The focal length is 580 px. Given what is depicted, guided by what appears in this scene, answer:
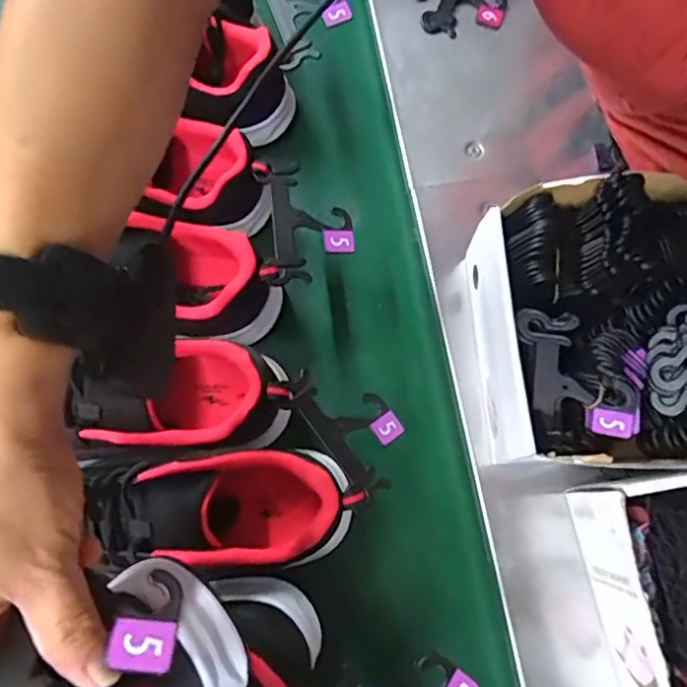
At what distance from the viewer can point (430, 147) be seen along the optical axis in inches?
20.54

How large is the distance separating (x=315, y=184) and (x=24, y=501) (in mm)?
400

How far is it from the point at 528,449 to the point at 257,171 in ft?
0.91

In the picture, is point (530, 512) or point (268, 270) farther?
point (530, 512)

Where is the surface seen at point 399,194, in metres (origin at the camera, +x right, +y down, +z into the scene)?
(0.053, -0.139, 0.543)

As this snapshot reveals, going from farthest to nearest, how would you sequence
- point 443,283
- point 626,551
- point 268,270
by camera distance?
point 443,283 → point 268,270 → point 626,551

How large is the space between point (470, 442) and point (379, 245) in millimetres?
185

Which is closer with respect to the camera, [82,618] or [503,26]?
[82,618]

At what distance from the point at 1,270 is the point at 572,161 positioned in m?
0.48

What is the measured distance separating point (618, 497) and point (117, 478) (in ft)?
1.03

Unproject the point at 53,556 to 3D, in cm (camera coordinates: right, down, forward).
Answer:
(-10.4, 7.6, 21.1)

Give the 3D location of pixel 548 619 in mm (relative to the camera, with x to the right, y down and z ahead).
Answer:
(167, 224, 486)

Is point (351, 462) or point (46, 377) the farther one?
point (351, 462)

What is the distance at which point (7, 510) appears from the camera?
0.20 m

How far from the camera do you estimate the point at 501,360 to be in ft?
1.32

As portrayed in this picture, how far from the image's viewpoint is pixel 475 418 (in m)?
0.46

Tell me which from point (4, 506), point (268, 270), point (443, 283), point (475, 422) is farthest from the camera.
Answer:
point (443, 283)

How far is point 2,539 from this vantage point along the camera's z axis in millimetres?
200

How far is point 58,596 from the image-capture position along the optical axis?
0.21m

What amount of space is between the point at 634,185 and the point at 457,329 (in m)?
0.18

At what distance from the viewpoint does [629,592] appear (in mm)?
360

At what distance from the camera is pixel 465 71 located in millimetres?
548

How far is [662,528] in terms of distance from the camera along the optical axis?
0.39 metres
